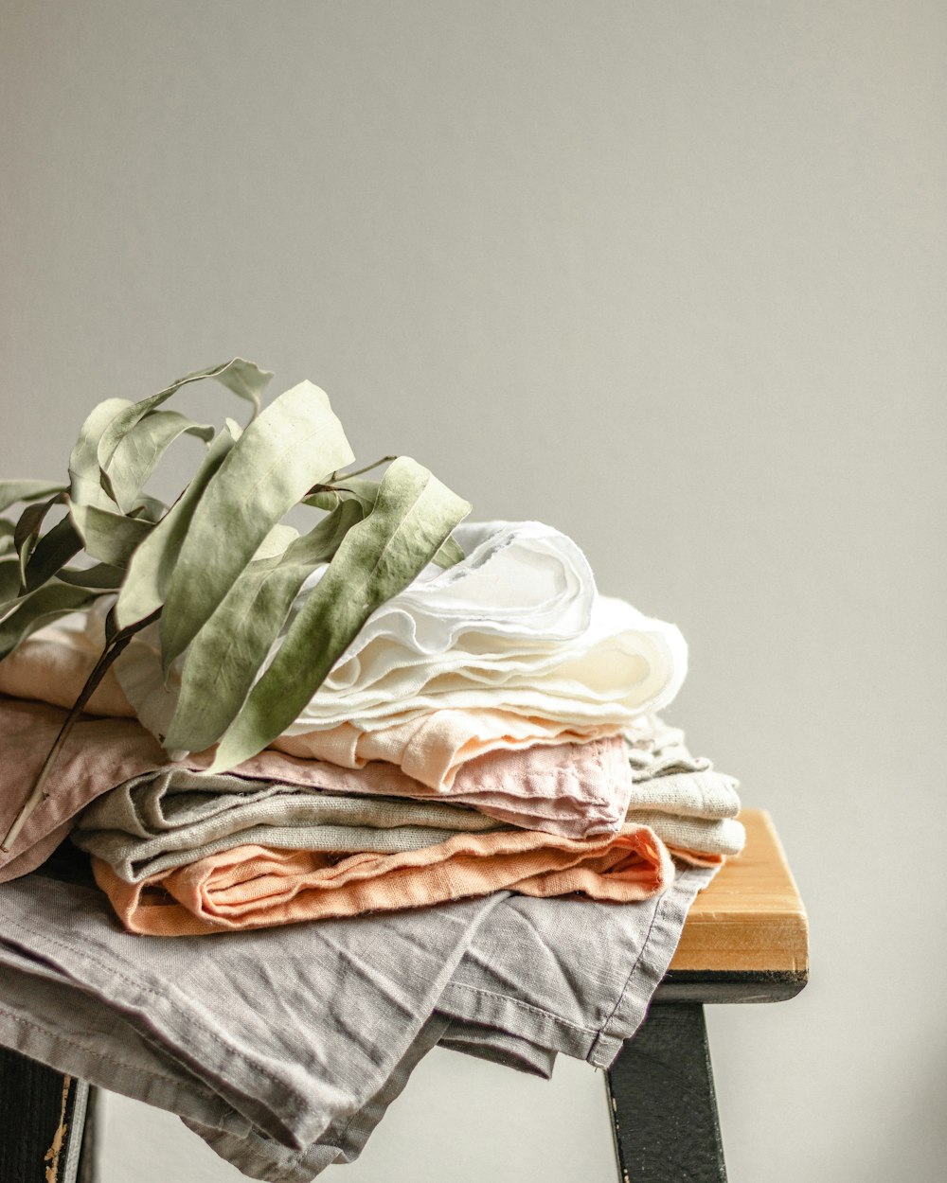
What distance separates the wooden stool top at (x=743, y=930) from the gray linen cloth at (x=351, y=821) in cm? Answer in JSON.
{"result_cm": 15.5}
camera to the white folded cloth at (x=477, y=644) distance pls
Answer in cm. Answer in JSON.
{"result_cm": 67.3}
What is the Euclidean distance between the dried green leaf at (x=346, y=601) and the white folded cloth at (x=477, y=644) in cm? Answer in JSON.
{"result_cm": 10.1}
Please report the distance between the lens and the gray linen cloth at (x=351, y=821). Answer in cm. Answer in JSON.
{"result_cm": 63.9}
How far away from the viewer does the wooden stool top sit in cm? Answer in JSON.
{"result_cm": 62.9}
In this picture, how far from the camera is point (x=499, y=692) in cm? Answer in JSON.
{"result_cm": 66.5}
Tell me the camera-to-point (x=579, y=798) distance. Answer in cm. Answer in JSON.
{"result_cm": 63.8}
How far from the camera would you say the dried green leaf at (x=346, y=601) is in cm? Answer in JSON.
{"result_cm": 58.5}
